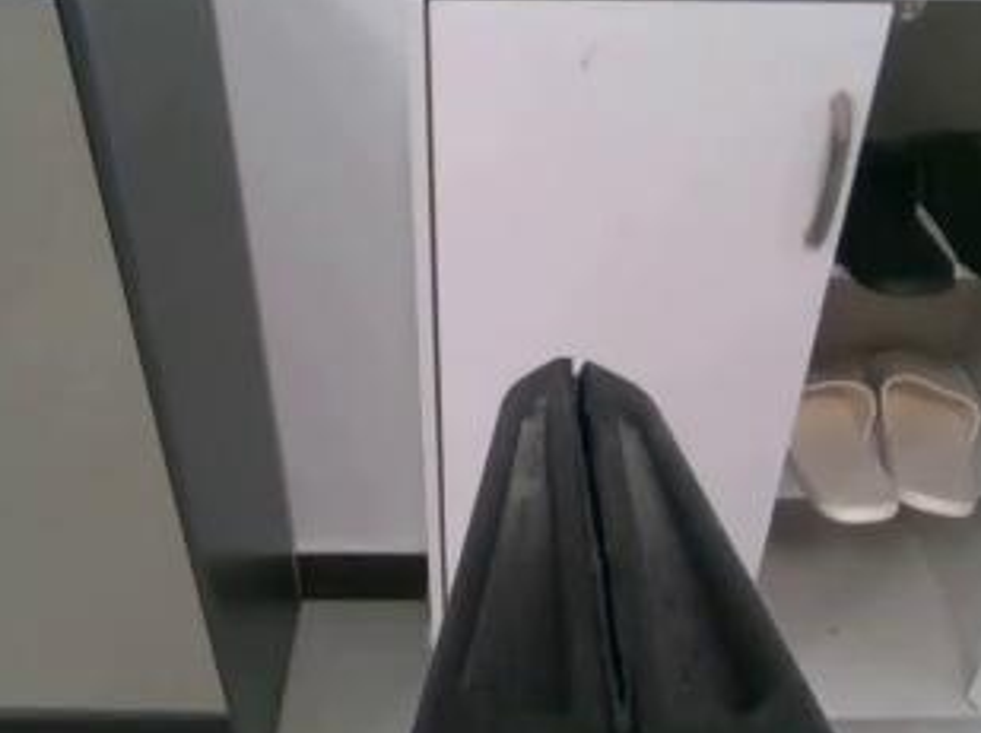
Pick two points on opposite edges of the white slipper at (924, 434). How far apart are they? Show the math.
Actual span ≈ 7.7 cm
Endpoints: (884, 434), (976, 434)
Apparent span = 976 - 884 = 92 px
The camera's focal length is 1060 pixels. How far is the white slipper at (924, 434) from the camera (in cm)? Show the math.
Depth = focal length * actual span / apparent span = 1060 * 7.7 / 92 = 88.7 cm
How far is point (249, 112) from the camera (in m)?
0.86
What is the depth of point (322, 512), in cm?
115.0
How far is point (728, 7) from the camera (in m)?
0.54
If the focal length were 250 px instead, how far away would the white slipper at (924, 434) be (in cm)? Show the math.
Depth = focal length * actual span / apparent span = 250 * 7.7 / 92 = 20.9 cm
